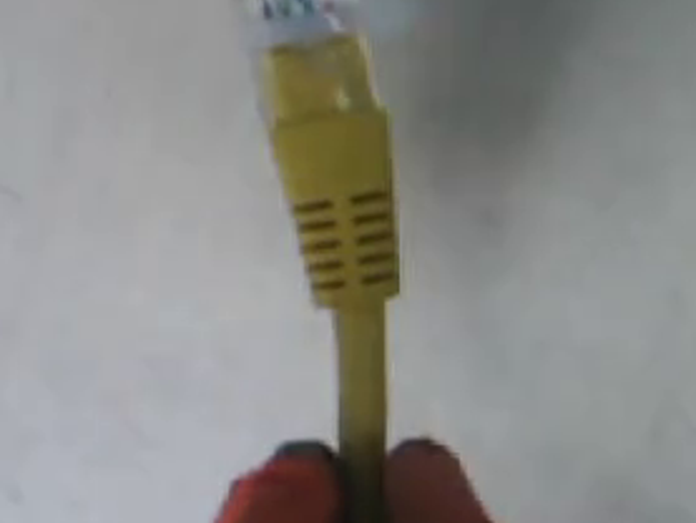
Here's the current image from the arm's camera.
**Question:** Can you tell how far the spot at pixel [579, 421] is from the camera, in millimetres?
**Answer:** Depth: 158 millimetres.

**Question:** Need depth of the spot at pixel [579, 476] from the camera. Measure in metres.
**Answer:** 0.160 metres, roughly.

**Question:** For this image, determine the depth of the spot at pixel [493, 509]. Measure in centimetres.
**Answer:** That's 16.2 centimetres.

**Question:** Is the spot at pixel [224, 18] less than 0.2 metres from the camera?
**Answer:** yes

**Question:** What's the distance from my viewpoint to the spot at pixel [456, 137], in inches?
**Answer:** I'd estimate 5.7 inches.

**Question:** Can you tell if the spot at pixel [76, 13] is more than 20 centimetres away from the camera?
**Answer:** no

